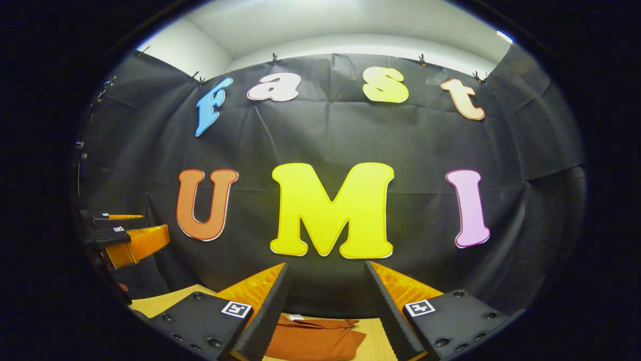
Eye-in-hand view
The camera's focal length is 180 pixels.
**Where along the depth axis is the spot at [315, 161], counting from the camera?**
About 52.0cm.

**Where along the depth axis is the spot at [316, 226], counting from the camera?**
About 45.7cm.

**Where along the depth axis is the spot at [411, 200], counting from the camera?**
About 44.4cm.

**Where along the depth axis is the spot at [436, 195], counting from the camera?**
About 43.7cm.

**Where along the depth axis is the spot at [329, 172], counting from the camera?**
About 50.3cm.

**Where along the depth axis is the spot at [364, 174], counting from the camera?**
About 48.3cm.

